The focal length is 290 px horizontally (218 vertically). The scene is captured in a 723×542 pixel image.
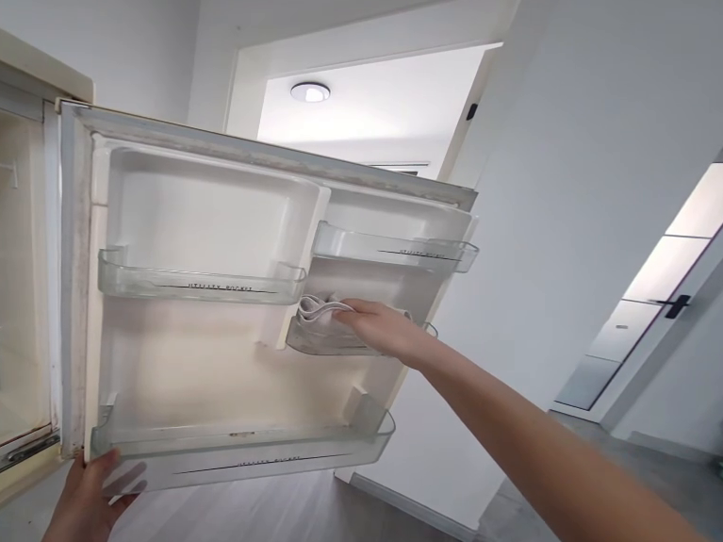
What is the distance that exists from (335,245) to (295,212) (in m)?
0.088

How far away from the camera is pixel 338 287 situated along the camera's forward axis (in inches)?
16.37

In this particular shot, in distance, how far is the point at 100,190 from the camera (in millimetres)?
189

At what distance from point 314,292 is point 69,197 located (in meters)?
0.312

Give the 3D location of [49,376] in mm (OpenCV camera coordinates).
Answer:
(-419, 195, 275)

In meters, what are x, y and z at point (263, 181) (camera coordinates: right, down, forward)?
(-0.107, -0.135, 0.325)

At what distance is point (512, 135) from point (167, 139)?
0.869 m

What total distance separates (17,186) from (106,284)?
0.218 m

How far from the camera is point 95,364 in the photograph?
0.219 m

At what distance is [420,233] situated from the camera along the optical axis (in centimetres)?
47.3

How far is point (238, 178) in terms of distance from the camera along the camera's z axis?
0.310m

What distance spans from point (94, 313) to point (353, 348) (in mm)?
278

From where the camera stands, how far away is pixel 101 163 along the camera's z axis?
0.186m

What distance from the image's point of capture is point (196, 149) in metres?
0.265

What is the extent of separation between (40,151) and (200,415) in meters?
0.493

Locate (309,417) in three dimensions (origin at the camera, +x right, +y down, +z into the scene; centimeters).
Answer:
(-8.1, 33.1, 48.0)

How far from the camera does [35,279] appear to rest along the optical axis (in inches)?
9.55

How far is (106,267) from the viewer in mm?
190
